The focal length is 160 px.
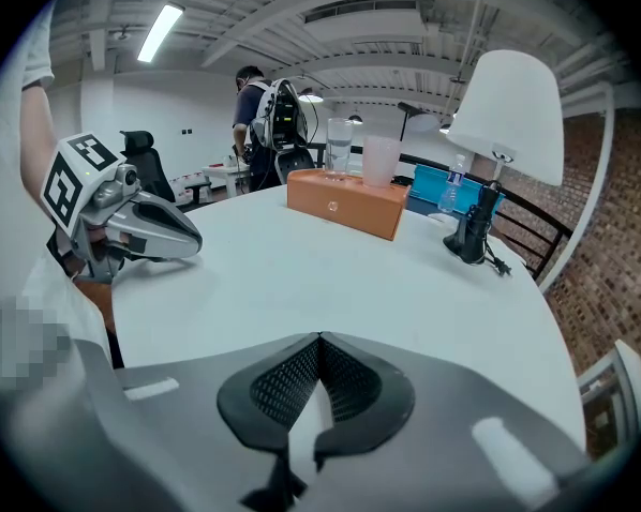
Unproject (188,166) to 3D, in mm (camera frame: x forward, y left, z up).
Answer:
(2459, 2657, 1801)

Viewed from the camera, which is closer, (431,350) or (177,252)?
(431,350)

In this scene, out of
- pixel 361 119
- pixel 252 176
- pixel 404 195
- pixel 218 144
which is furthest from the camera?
pixel 361 119

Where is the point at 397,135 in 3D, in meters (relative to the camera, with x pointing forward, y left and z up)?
(3.878, -2.273, 3.570)

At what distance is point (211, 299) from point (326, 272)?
0.432 feet

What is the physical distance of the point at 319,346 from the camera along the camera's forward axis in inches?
3.92

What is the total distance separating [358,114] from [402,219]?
231.78 inches

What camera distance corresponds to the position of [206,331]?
0.118 metres

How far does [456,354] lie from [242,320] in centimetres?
20.3

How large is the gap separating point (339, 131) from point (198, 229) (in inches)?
13.32

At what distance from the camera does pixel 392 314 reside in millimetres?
151

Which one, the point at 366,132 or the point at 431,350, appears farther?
the point at 366,132

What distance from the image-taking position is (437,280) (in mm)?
198

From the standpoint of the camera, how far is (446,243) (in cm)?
28.3

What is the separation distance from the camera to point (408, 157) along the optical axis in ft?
4.043

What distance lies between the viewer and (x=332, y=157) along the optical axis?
31.7 centimetres

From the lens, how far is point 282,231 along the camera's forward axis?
269mm

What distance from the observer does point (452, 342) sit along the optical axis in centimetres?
12.3

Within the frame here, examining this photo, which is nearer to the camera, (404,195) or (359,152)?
(404,195)

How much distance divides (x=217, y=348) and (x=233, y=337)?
1.6 centimetres

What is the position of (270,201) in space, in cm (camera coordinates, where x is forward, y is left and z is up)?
(39.5, 12.8, 13.9)

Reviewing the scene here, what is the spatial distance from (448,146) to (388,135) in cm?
177.6

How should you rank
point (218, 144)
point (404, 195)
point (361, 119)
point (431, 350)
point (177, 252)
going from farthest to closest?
point (361, 119), point (218, 144), point (404, 195), point (177, 252), point (431, 350)
